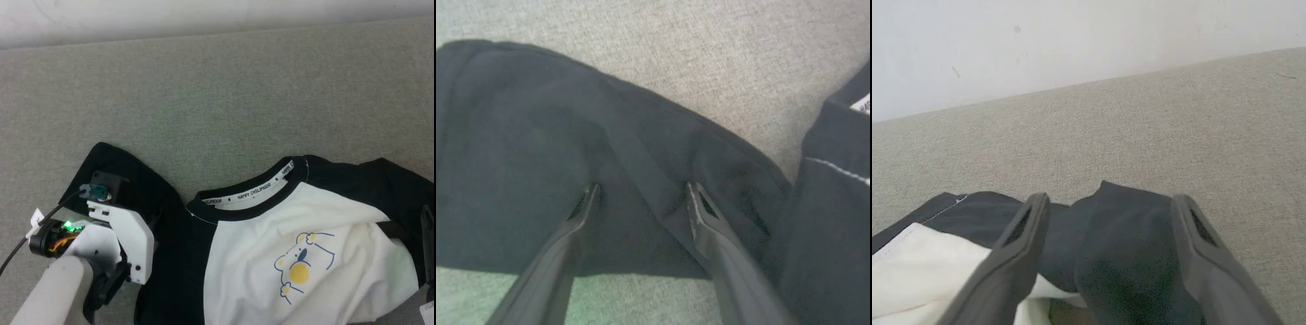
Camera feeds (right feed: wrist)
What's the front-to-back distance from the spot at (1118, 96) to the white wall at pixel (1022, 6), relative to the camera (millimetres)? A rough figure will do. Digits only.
102
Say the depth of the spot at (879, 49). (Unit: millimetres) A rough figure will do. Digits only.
519
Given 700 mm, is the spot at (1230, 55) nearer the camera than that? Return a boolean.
True
